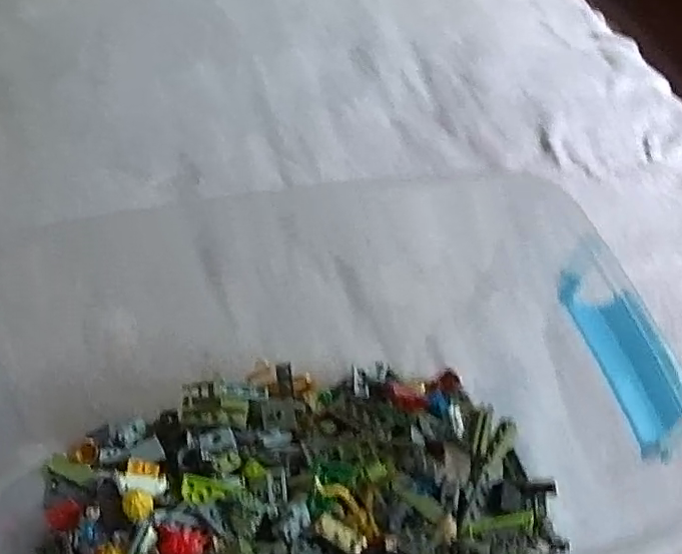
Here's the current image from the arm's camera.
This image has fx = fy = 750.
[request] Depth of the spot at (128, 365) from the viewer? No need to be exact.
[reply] Somewhere near 41 cm.
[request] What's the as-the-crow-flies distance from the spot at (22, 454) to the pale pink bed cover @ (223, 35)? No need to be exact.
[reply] The distance is about 45 cm.
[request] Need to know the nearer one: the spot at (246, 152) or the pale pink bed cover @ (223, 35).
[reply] It's the spot at (246, 152).
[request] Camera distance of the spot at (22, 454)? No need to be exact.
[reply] Maybe 36 cm.
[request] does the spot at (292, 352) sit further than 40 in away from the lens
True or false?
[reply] False.
